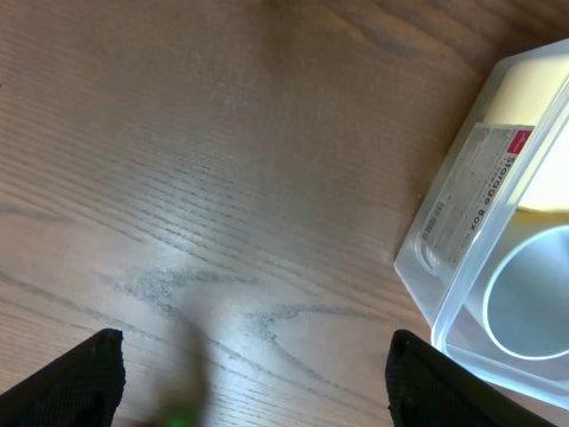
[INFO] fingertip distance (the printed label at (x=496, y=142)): 19.1 centimetres
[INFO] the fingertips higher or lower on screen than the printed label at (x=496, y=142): lower
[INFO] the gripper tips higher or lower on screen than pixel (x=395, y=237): lower
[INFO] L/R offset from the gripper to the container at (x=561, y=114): 13.6 centimetres to the right
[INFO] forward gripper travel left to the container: 9.8 centimetres
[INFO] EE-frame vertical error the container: 3.8 centimetres up
